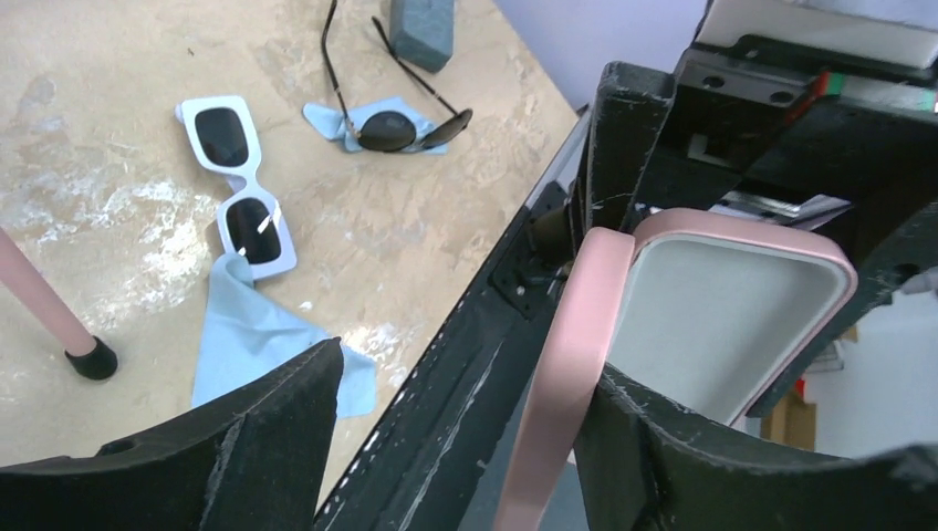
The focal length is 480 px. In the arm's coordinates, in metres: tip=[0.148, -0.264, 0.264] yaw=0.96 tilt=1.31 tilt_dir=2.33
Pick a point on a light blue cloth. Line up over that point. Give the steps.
Light blue cloth: at (256, 334)
Going straight down, the gripper lands at: (243, 413)
Offset right in the image ≈ -0.003 m
Offset up in the image ≈ 0.054 m
Image right, in the arm's axes = (cos(yaw), sin(yaw)) = (cos(0.96), sin(0.96)) = (0.574, 0.819)
Image up, in the arm's axes = (-sin(yaw), cos(yaw)) = (-0.819, 0.574)
Move = offset right * image right + offset up * image up = -0.003 * (0.574, 0.819) + 0.054 * (-0.819, 0.574) = (-0.046, 0.029) m
New position = tip + move = (0.148, -0.264) + (-0.046, 0.029) = (0.102, -0.235) m
Distance to move = sqrt((-0.046)^2 + 0.029^2) = 0.054 m
Lined up before moving (within 0.02 m)? 0.054 >= 0.02, so no
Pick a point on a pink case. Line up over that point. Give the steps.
Pink case: at (695, 253)
Going straight down, the gripper lands at: (243, 413)
Offset right in the image ≈ 0.061 m
Offset up in the image ≈ 0.030 m
Image right, in the arm's axes = (cos(yaw), sin(yaw)) = (cos(0.96), sin(0.96)) = (0.574, 0.819)
Image up, in the arm's axes = (-sin(yaw), cos(yaw)) = (-0.819, 0.574)
Move = offset right * image right + offset up * image up = 0.061 * (0.574, 0.819) + 0.030 * (-0.819, 0.574) = (0.010, 0.067) m
New position = tip + move = (0.148, -0.264) + (0.010, 0.067) = (0.158, -0.197) m
Distance to move = sqrt(0.010^2 + 0.067^2) = 0.068 m
Lined up before moving (within 0.02 m)? 0.068 >= 0.02, so no
